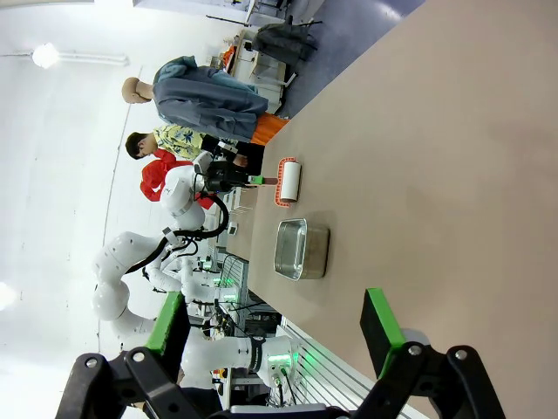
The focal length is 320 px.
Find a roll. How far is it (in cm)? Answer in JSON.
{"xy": [291, 169], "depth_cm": 82.8}
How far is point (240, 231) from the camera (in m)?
2.353
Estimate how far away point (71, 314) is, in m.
3.774
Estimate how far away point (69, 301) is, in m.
3.775
